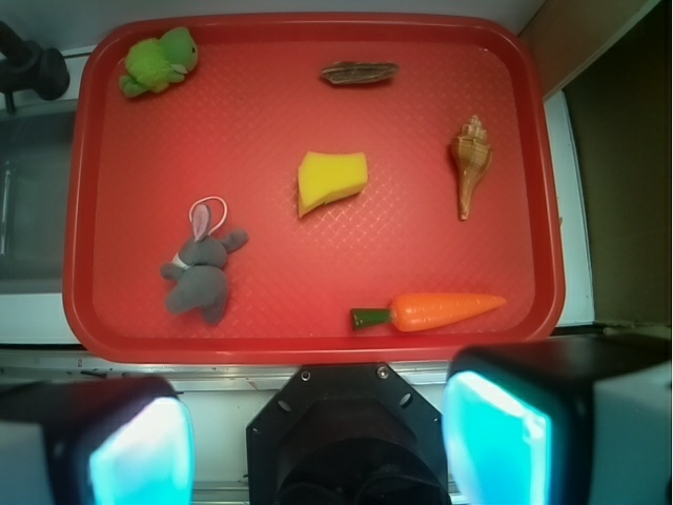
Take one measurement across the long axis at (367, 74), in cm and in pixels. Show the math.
Actual span ≈ 6.7 cm
Edge pixels: (320, 74), (395, 74)
Span in the image = 395 - 320 = 75 px
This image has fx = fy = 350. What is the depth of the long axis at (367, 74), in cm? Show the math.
Distance from the camera = focal length · actual span / span in the image = 350 · 6.7 / 75 = 31.3 cm
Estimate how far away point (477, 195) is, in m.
0.298
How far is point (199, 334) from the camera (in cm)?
28.1
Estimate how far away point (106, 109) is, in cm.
29.4
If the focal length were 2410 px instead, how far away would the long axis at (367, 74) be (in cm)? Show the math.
Distance from the camera = focal length · actual span / span in the image = 2410 · 6.7 / 75 = 215.3 cm
